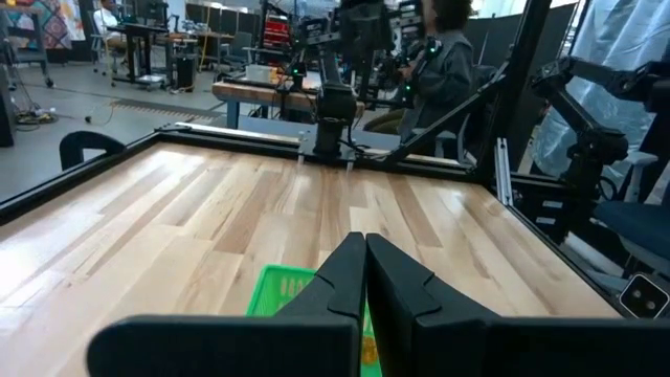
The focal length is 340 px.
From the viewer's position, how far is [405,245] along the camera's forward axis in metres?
0.476

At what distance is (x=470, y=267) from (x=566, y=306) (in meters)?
0.114

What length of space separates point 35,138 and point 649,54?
4.508 metres

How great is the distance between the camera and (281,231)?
1.513 feet

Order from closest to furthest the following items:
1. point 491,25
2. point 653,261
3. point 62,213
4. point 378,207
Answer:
1. point 62,213
2. point 378,207
3. point 653,261
4. point 491,25

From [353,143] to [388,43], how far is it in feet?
0.979

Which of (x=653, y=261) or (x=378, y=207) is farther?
(x=653, y=261)

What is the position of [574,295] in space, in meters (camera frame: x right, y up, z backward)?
(0.297, -0.131, -0.420)

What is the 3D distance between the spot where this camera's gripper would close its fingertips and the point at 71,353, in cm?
27.5

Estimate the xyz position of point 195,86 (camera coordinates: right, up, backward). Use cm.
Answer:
(-221.9, 164.0, -527.2)

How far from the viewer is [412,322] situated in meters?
0.060

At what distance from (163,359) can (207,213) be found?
18.72 inches

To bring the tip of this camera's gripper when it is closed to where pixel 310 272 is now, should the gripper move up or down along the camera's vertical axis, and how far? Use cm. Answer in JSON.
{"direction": "down", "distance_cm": 5.3}

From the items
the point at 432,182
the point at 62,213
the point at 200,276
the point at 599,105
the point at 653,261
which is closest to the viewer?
the point at 200,276

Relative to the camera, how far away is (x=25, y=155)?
2.539 metres

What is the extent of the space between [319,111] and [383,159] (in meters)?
0.177

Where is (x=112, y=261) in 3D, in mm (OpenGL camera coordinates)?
(-237, -74, -354)

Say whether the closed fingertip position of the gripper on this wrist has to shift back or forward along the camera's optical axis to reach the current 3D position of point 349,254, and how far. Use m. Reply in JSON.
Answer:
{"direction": "back", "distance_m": 0.024}

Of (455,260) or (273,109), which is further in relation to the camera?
(273,109)

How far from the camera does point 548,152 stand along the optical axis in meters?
2.662

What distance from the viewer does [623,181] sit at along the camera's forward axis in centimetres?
184.4

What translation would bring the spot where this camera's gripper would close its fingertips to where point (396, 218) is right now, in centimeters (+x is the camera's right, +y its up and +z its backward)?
(8.6, -2.5, -44.2)

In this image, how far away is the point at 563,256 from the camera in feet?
1.666

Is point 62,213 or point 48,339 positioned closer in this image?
point 48,339

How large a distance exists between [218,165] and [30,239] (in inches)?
12.52

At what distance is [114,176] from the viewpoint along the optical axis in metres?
0.542

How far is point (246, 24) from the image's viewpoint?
16.175 ft
